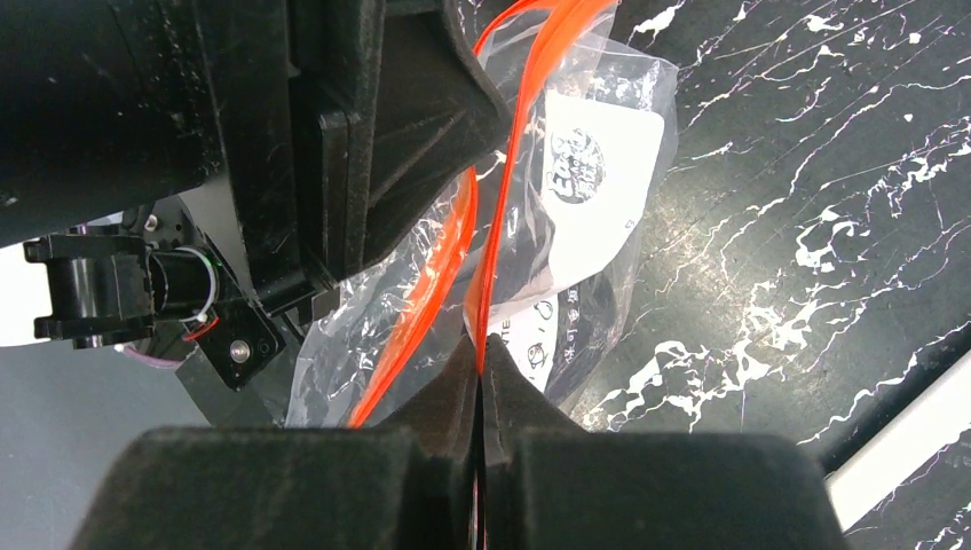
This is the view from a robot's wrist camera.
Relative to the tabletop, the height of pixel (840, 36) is 0.0 centimetres.
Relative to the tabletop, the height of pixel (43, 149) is 32.6 centimetres.
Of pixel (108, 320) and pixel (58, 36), pixel (58, 36) is higher.
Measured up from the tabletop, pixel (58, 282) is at 14.6 centimetres.
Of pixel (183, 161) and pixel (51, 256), pixel (183, 161) is higher.
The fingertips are 23.0 centimetres off the tabletop.
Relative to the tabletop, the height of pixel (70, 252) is 14.0 centimetres.
